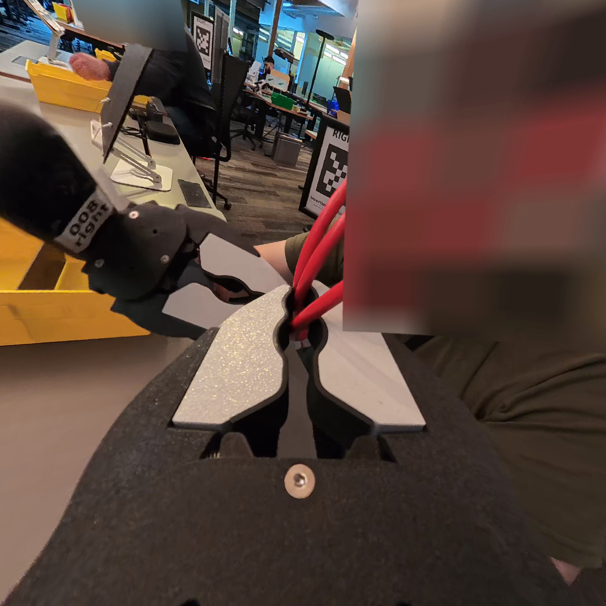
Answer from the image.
Q: Give me the range from the camera to the surface at column 228, row 137. (in meters) Just the number.
A: 1.959
Q: Estimate how far from the lens the surface at column 14, row 303 is. (in meters) Just the number.
A: 0.286
Q: If I'm looking through this camera, how far away is the surface at column 467, row 433 (meters)? Just the number.
A: 0.062
Q: What's the camera's distance to the surface at column 490, row 383 (meters)? Just the number.
A: 0.275
Q: Find the depth of the surface at column 257, row 409. (in meters) Just the number.
A: 0.067
Q: What's the distance between the surface at column 257, row 409 and the surface at column 467, row 433 (meters)? Just the number.
A: 0.053
Q: In this image, is the surface at column 115, row 121 over 1 m away from the camera? Write 1 for yes and 0 for no.
A: 0
Q: what depth is the surface at column 243, row 428 at
(in meters) Just the number.
A: 0.065
